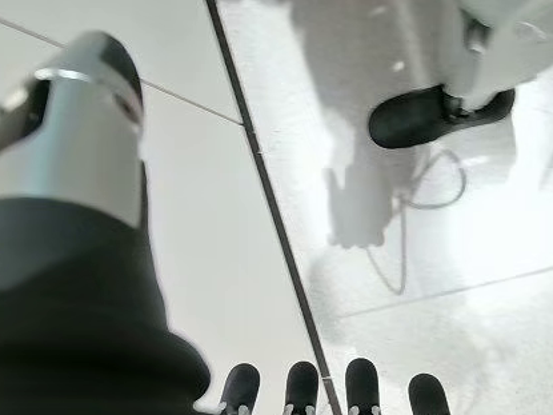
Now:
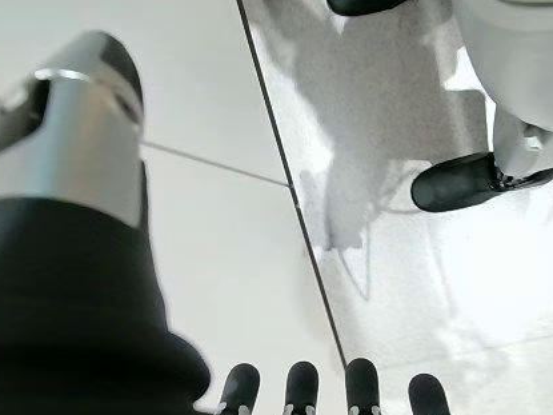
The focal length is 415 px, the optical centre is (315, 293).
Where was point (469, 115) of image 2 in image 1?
[427, 47]
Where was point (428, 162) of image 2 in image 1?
[383, 95]
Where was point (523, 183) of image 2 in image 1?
[478, 116]
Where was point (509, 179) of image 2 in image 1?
[460, 108]
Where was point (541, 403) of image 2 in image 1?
[498, 347]
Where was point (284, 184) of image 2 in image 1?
[235, 117]
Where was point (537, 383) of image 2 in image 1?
[495, 327]
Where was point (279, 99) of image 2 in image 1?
[237, 35]
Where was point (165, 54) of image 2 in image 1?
out of view
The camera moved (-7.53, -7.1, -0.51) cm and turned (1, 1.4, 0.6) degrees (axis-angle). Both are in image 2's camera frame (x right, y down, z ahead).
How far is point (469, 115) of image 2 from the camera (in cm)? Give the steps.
In image 1: (427, 47)
Lens distortion: too large to triangulate
Estimated depth: about 55.1 cm
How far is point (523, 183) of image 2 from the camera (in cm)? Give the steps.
In image 1: (478, 116)
Lens distortion: too large to triangulate
Estimated depth: about 52.8 cm
